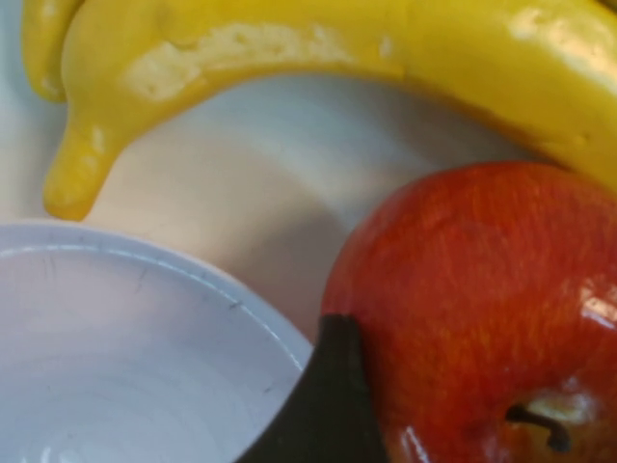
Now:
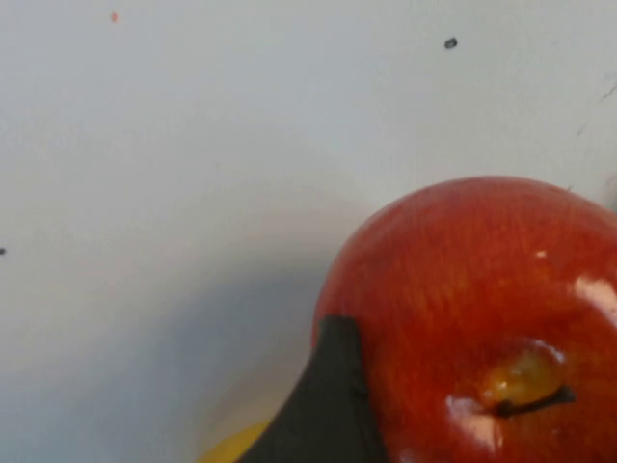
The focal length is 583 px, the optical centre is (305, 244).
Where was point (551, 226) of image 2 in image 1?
moved
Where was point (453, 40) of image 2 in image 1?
out of view
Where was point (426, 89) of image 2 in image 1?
out of view
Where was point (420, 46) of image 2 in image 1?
out of view
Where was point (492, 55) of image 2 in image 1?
out of view
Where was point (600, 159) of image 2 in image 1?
out of view
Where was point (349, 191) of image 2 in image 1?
out of view
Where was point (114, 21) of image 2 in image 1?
out of view
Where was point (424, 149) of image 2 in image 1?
out of view
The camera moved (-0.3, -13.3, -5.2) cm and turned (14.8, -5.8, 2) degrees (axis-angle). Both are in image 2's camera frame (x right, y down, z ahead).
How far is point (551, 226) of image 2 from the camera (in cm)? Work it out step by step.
Same point in image 1: it moved, so can't triangulate
Depth ≈ 10.0 cm
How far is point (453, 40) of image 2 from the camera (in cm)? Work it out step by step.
Same point in image 1: out of view, so can't triangulate
Depth ≈ 19.6 cm
